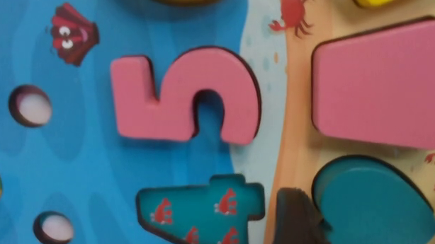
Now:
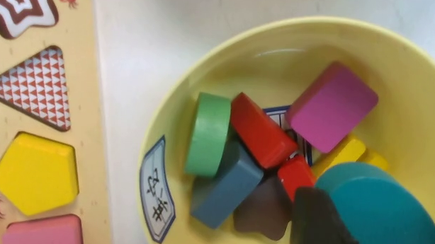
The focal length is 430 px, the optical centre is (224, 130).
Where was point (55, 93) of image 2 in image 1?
out of view
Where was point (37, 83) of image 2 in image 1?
out of view
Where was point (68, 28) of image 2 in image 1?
out of view
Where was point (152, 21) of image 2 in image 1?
out of view
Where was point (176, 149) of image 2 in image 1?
out of view
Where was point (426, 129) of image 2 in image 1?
out of view
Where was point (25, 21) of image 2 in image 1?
out of view
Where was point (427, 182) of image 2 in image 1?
out of view
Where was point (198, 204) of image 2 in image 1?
out of view
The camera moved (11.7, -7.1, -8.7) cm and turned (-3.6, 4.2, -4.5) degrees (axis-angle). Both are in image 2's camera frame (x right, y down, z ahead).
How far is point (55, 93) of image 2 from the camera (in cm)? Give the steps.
Same point in image 1: out of view, so can't triangulate
Depth by eye ~ 18.5 cm
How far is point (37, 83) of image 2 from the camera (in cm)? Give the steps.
Same point in image 1: out of view, so can't triangulate
Depth by eye ~ 18.4 cm
